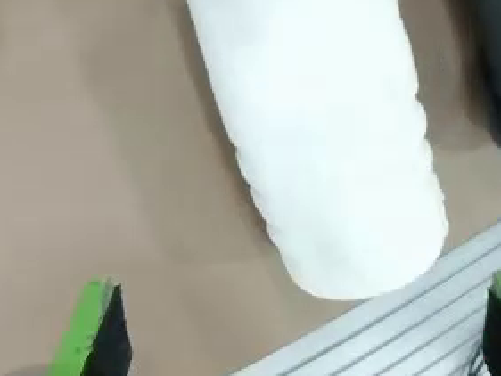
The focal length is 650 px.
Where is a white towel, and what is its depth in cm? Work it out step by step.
Location: (305, 132)
Endpoints: (210, 82), (407, 35)
Size in the image = sqrt((407 - 210)**2 + (82 - 35)**2) = 203 px
True size ~ 8.7 cm
Distance = focal length * true size / size in the image = 650 * 8.7 / 203 = 27.9 cm
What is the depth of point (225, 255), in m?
0.33
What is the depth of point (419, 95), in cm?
36.3
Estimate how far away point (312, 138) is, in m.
0.26
